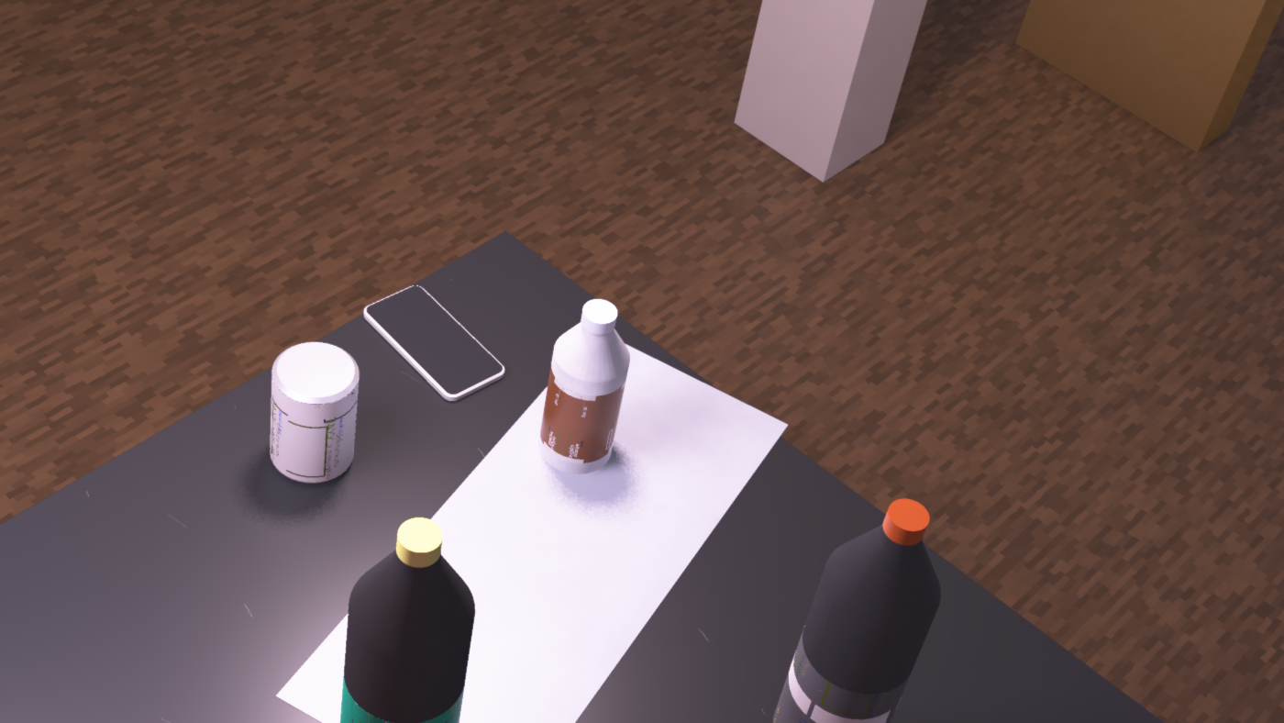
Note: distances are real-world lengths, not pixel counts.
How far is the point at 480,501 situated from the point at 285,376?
210mm

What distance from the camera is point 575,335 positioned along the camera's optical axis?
1.69 m

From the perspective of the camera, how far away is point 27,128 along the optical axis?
2930 millimetres

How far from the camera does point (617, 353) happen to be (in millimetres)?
1697

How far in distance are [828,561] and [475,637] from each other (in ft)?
1.14

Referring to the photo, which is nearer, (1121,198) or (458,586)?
(458,586)

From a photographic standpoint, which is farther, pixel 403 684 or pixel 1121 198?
pixel 1121 198

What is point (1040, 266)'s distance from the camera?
10.048ft

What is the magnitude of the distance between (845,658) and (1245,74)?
2159mm

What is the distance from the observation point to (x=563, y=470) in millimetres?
1774

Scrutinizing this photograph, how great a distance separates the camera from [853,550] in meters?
1.41

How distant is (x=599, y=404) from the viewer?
1.71 metres

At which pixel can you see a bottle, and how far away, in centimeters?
[408,635], 131.6 centimeters

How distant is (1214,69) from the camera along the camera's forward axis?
10.625 ft

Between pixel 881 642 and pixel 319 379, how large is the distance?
548 millimetres

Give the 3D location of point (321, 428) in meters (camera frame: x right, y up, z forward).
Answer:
(-0.275, -0.058, 1.669)

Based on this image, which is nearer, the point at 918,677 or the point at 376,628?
the point at 376,628

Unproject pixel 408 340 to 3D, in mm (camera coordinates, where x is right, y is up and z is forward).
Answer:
(-223, 20, 1853)
